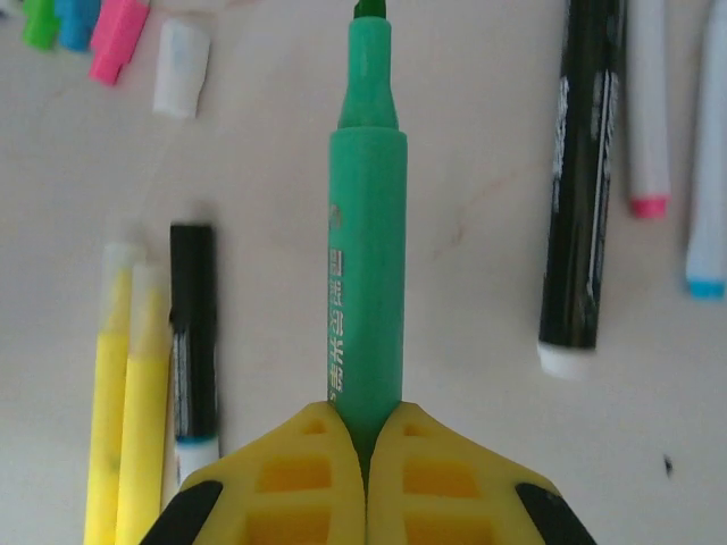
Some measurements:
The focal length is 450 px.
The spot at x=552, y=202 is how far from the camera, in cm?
12.5 cm.
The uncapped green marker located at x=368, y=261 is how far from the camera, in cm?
8.0 cm.
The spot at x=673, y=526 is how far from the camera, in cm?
12.6 cm.
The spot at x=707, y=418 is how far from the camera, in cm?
12.3 cm.
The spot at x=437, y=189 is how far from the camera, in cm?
14.4 cm.
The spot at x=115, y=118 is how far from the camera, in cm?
18.4 cm.
